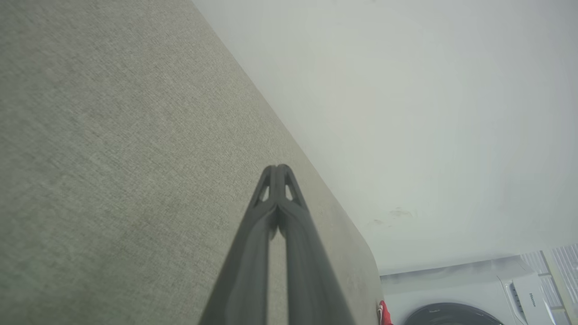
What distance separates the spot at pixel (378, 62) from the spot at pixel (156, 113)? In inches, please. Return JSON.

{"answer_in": 20.1}

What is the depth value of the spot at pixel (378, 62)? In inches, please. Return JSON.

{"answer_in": 20.8}

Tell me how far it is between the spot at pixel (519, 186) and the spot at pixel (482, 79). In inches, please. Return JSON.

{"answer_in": 18.6}

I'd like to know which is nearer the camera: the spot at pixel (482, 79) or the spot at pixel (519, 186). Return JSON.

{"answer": "spot at pixel (482, 79)"}

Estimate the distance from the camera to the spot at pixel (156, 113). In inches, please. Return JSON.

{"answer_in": 7.4}

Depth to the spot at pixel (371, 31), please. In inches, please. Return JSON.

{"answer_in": 19.4}

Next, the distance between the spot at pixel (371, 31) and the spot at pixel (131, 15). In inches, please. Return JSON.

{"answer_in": 18.2}

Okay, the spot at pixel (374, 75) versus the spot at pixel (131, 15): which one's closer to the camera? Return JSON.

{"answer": "spot at pixel (131, 15)"}

